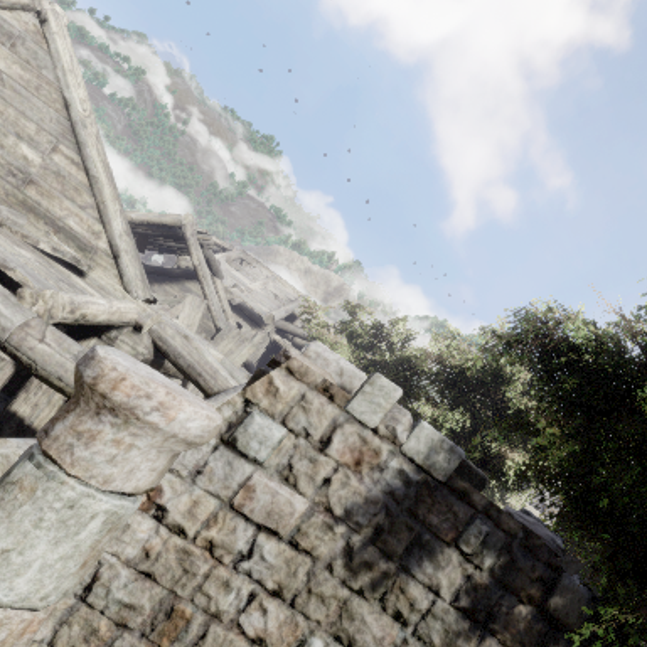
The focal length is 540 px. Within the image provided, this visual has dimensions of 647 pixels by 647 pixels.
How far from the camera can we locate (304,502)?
4.66 m

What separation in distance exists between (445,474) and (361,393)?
109cm

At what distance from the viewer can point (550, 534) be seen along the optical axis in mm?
4843

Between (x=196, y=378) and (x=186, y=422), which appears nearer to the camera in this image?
(x=186, y=422)

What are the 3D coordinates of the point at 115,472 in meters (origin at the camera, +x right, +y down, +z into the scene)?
(-0.79, 0.60, 2.18)

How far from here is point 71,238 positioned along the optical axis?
9.65 meters

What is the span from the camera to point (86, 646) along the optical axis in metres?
4.41

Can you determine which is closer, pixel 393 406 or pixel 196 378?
pixel 393 406

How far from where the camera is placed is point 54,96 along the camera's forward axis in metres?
10.1

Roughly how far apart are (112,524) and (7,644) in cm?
54

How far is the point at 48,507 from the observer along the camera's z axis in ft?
6.93

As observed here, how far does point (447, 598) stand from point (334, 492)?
1445 millimetres

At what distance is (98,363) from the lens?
226 centimetres

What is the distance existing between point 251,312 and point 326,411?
74.5ft

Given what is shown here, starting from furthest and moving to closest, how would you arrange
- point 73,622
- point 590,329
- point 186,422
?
point 590,329 → point 73,622 → point 186,422

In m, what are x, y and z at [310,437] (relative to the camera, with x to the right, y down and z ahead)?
(-0.09, 1.05, 4.84)

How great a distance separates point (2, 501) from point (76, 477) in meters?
0.27

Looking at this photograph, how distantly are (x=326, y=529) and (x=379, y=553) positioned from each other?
1.77ft

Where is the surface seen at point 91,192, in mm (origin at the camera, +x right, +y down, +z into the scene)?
(-3708, -2056, 9793)

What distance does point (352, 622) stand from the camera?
454 centimetres

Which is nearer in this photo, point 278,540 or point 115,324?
point 278,540

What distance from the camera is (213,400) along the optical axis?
23.6 ft

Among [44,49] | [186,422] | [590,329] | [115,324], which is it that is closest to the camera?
[186,422]
